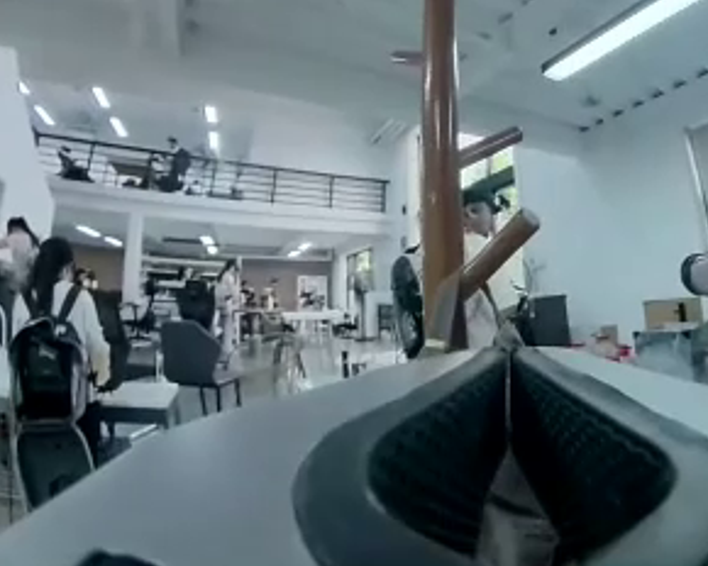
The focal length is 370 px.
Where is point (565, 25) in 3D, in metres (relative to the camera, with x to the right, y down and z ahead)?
(1.239, -1.611, 1.667)

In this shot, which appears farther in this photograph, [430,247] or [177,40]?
[177,40]

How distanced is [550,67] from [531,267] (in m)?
3.280

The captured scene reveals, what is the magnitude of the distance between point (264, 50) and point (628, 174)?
11.612ft

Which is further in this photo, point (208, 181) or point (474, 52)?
point (208, 181)

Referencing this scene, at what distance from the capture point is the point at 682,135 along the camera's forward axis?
7.369 ft

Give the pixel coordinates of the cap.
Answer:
(518,557)

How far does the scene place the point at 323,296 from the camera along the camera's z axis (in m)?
6.939

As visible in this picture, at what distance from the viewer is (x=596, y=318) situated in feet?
12.070

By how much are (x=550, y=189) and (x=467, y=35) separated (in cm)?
269.3

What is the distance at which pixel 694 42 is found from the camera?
1475 mm

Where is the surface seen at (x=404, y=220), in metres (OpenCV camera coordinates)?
(0.749, -0.953, 5.805)

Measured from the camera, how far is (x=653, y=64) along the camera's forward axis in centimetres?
187.2

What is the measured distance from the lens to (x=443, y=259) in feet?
0.906

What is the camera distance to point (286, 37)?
2.240 metres

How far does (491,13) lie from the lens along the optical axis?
1711 millimetres

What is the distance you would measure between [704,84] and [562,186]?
6.731 feet

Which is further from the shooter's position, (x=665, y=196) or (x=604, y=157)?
(x=604, y=157)
